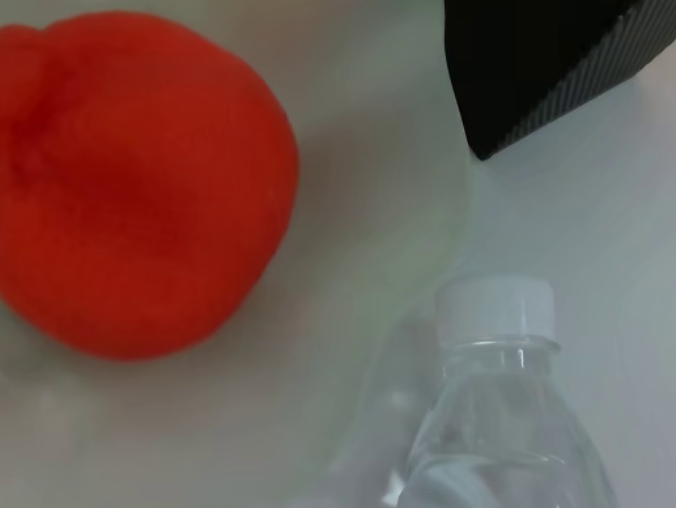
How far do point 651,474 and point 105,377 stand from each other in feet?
0.548

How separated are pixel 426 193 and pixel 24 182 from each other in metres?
0.098

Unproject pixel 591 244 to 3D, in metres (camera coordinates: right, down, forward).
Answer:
(0.084, -0.003, 0.265)

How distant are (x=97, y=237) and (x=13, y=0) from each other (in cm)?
10.9

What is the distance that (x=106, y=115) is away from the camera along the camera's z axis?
0.181 m

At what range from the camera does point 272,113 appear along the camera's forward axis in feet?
0.644

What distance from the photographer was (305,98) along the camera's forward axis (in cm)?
23.8

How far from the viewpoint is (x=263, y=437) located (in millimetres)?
224

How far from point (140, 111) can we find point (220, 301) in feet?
0.154

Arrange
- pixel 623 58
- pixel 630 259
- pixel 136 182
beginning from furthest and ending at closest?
pixel 630 259 → pixel 623 58 → pixel 136 182

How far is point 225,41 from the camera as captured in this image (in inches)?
9.89

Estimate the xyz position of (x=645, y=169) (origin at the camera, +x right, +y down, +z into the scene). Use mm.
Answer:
(106, -29, 277)

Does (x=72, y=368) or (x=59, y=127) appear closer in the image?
(x=59, y=127)

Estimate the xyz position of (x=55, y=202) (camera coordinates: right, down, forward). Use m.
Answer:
(-0.064, -0.012, 0.182)

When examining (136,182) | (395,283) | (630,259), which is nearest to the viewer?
(136,182)

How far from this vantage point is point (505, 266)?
0.844 feet

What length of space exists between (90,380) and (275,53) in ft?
0.361

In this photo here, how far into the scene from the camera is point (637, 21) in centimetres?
20.0

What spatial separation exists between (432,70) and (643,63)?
104 mm

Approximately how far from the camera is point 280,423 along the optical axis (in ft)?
0.738

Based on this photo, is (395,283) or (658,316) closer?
(395,283)

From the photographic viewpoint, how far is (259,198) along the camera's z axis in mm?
184
